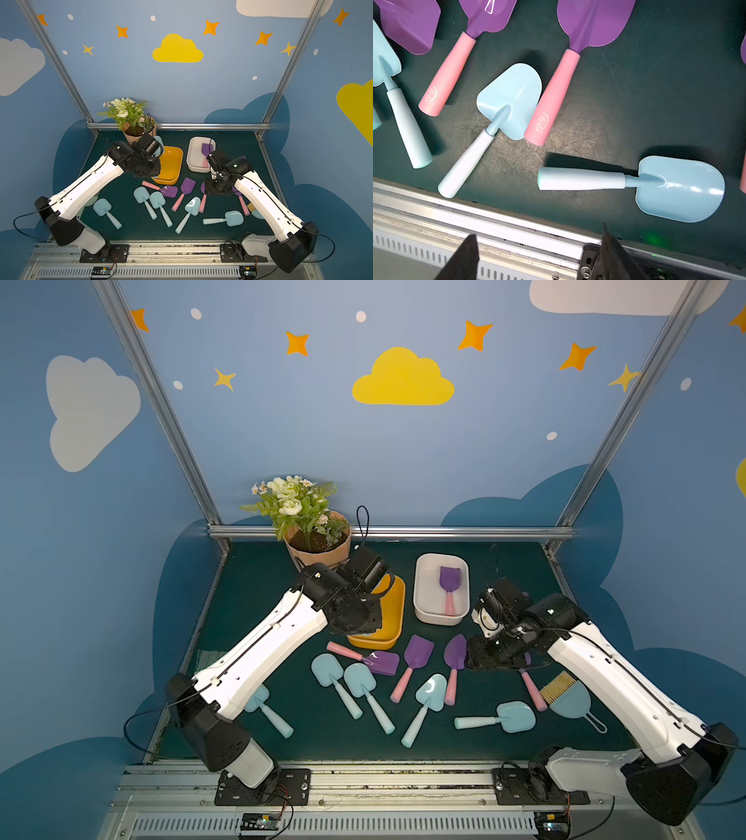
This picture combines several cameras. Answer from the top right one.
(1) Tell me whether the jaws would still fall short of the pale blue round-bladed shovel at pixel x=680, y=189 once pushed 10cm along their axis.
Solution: Yes.
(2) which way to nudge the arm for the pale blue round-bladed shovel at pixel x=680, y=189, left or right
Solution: It's right for the pale blue round-bladed shovel at pixel x=680, y=189.
